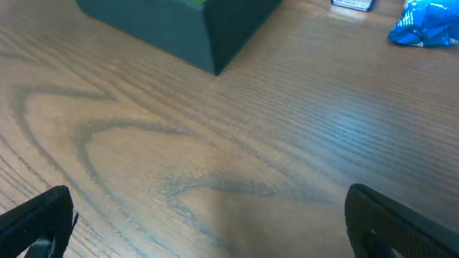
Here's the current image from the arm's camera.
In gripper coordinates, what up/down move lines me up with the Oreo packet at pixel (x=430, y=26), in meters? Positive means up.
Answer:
0.035
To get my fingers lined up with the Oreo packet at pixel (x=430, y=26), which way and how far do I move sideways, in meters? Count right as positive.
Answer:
0.181
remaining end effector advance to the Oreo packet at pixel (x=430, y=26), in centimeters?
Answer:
16.0
